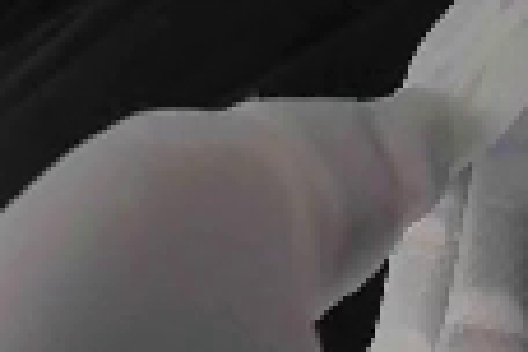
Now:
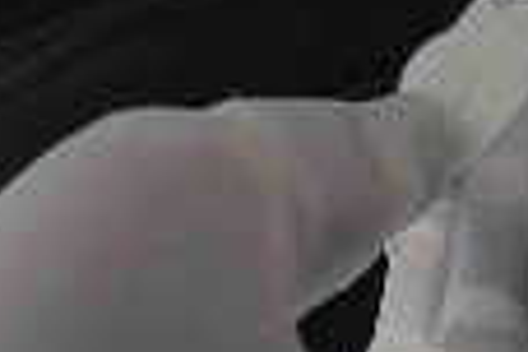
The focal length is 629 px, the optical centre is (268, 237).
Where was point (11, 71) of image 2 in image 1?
[8, 79]
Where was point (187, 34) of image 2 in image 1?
[178, 9]
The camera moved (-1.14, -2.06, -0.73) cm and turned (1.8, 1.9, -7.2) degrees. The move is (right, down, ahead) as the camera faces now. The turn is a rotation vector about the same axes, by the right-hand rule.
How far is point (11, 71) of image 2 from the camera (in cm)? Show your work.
In image 1: (8, 79)
Lens distortion: too large to triangulate
Depth by eye ≈ 134.9 cm
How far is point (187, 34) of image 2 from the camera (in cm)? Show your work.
In image 1: (178, 9)
Lens distortion: too large to triangulate
Depth by eye ≈ 106.3 cm
